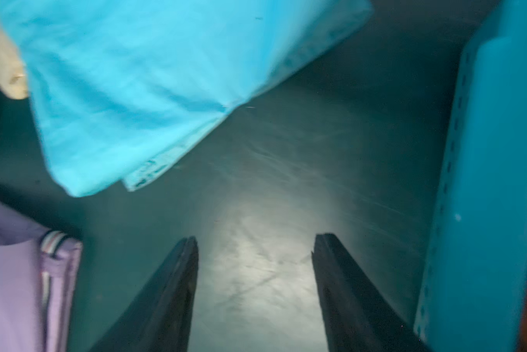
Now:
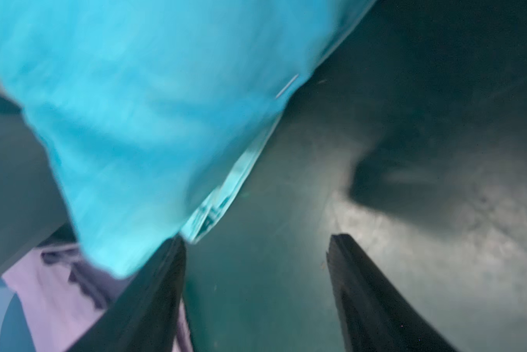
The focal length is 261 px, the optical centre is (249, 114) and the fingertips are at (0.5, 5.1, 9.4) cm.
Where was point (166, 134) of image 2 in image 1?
[151, 106]
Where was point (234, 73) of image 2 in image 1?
[205, 86]
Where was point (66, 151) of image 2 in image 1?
[62, 93]
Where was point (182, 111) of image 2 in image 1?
[169, 96]
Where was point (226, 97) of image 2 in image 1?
[200, 97]
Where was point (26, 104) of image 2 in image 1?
[31, 47]
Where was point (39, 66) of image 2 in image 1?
[57, 25]
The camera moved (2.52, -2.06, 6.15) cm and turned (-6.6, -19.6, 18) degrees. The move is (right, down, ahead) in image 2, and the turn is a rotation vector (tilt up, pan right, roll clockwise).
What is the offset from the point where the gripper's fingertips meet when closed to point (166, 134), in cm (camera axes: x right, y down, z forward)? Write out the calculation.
In image 1: (151, 106)
Lens distortion: small
With the camera's turn undone = (151, 106) rotated by (6.6, 19.6, -18) degrees = (241, 93)
Parallax in x = 241 − 166 = 75 px
Pixels from centre = 241 − 249 = -8 px
Depth = (focal length × move right − pixels from centre × move ahead) / parallax = (261 × 2.52 − (-8) × 6.15) / 75 = (657.72 − (-49.2)) / 75 = 706.92 / 75 = 9.4 cm
Right of the camera = (x − centre x) × depth / focal length = (166 − 249) × 9.4 / 261 = -3.0 cm
Down from the camera = (y − centre y) × depth / focal length = (134 − 114) × 9.4 / 261 = 0.7 cm
Offset = (right, down, depth) − fingertips = (-3.0, 0.7, 9.4) − (0.5, 5.1, 9.4) = (-3.5, -4.4, 0.0) cm
Would closing now pinch that exact spot? no
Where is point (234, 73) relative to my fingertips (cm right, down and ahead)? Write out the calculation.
In image 1: (205, 86)
Lens distortion: small
With the camera's turn undone = (205, 86) rotated by (6.6, 19.6, -18) degrees = (282, 57)
Parallax in x = 282 − 234 = 48 px
Pixels from centre = 282 − 249 = 33 px
Depth = (focal length × move right − pixels from centre × move ahead) / parallax = (261 × 2.52 − 33 × 6.15) / 48 = (657.72 − 202.95) / 48 = 454.77 / 48 = 9.5 cm
Right of the camera = (x − centre x) × depth / focal length = (234 − 249) × 9.5 / 261 = -0.5 cm
Down from the camera = (y − centre y) × depth / focal length = (73 − 114) × 9.5 / 261 = -1.5 cm
Offset = (right, down, depth) − fingertips = (-0.5, -1.5, 9.5) − (0.5, 5.1, 9.4) = (-1.0, -6.6, 0.1) cm
Would closing now pinch that exact spot? no
